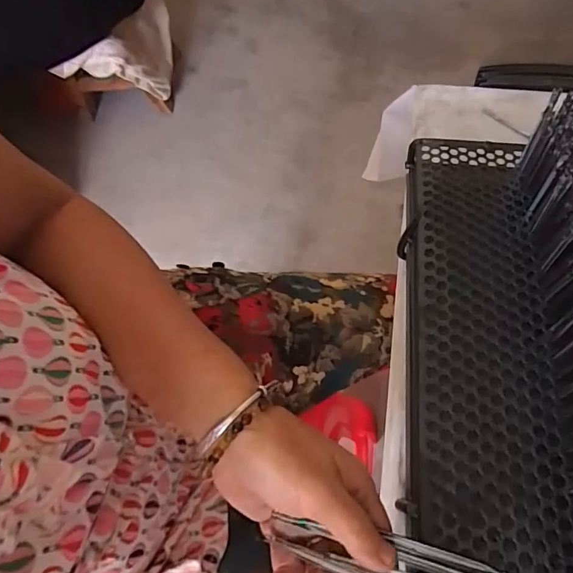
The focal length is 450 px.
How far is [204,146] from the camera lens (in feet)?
4.419

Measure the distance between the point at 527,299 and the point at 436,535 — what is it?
0.169m

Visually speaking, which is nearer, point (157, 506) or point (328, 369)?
point (157, 506)

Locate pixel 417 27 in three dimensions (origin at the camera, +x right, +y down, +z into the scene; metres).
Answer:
(0.416, -0.820, 1.298)

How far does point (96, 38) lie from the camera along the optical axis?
1.040m

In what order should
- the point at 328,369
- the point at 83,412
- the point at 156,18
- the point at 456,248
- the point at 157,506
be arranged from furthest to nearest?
the point at 156,18 > the point at 328,369 > the point at 157,506 > the point at 456,248 > the point at 83,412

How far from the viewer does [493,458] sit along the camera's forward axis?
11.00 inches

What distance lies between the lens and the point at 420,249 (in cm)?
34.7

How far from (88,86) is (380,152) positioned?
0.990 meters

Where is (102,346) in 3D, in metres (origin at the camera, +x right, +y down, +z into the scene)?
(-0.109, 0.034, 0.318)

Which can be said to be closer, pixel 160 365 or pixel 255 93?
pixel 160 365

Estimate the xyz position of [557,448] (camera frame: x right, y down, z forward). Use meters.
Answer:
(0.176, 0.103, 0.274)

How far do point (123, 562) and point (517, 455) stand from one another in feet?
0.906

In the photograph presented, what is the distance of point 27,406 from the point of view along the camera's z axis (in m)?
0.261

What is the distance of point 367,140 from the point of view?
1.288 meters

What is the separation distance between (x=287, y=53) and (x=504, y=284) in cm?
126.9

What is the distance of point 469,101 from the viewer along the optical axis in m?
0.498

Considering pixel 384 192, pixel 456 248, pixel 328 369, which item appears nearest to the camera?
pixel 456 248

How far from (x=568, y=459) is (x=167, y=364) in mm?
256

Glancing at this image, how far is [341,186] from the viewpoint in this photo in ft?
3.885

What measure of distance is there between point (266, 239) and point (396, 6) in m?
0.842

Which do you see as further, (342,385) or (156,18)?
(156,18)

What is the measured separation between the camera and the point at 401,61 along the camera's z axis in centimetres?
133.0
